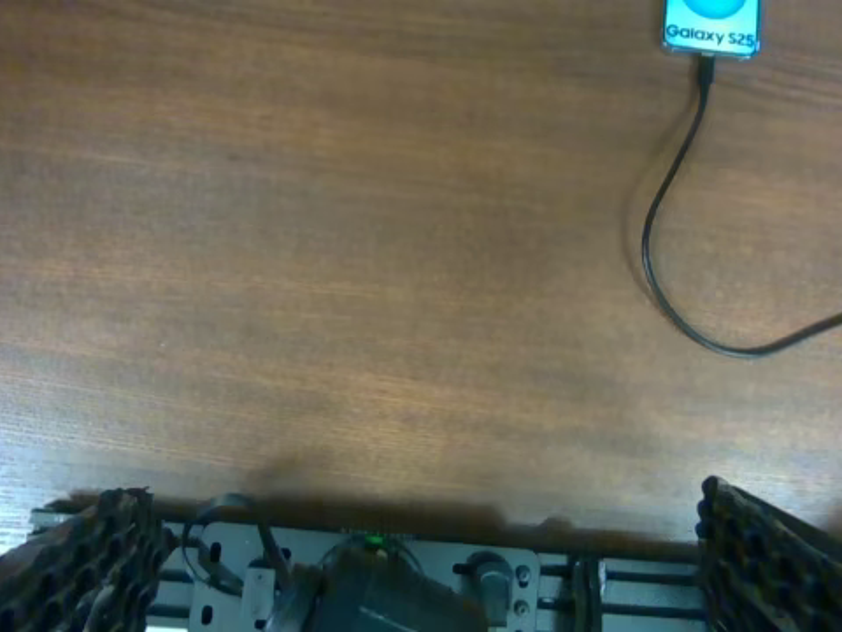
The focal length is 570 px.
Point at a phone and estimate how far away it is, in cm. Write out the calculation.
Pixel: (713, 27)
Edge pixels: (665, 28), (760, 28)
Apparent span = 760 − 665 = 95 px
True span ≈ 6.9 cm
Depth = focal length × true span / apparent span = 570 × 6.9 / 95 = 41.4 cm
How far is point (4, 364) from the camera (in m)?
0.352
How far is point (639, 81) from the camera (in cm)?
40.2
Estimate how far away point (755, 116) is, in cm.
40.7
